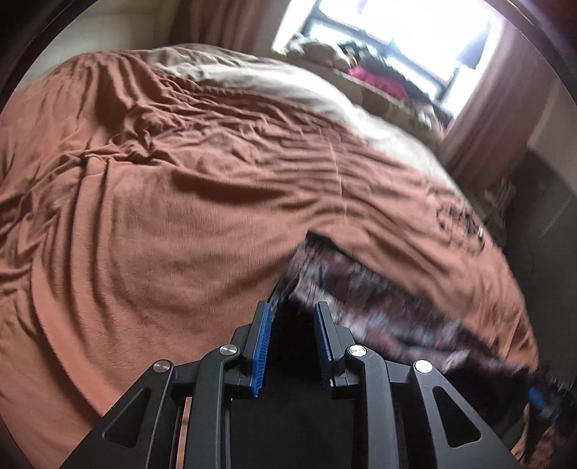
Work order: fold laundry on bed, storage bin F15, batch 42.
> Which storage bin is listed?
Bin F15
> Could you estimate how far point column 338, row 162 is from the camera, in cm? Number only.
41.0
> Estimate the true distance between the wrinkled rust-brown fleece blanket at column 162, row 216 and point column 338, row 162. (in cm) Number only.
34.0
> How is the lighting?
Daylight from the window overexposes the top right, while the dark fabric in front shows little detail.
> Distance from camera to point column 135, row 220: does it exceed 40 cm?
nope
> Along the viewing direction, how far away is the wrinkled rust-brown fleece blanket at column 162, row 216, in cm? Number only.
20.2
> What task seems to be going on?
The gripper seems to be handling or arranging dark cloth on a bed.
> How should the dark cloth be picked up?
Pinch a raised fold and lift gently.
